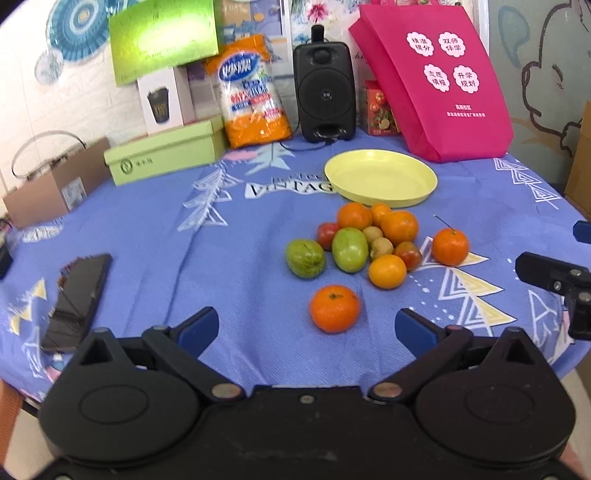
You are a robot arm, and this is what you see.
- From this vantage point, how far off is point (x=357, y=148)?
A. 21in
B. 44in
- A.
- please estimate depth for point (x=242, y=303)
A. 7in
B. 23in
C. 15in
D. 10in
- D.
- closer one? point (x=71, y=257) / point (x=191, y=308)
A. point (x=191, y=308)
B. point (x=71, y=257)
- A.
- Checking: how far is point (x=322, y=256) from my camera right now?
A. 11in
B. 6in
- A.
- the camera and point (x=80, y=302) less than 20in apart?
A. Yes
B. No
- A.
- Is point (x=508, y=268) less than 20in away from where the picture was taken?
A. No
B. Yes
- B.
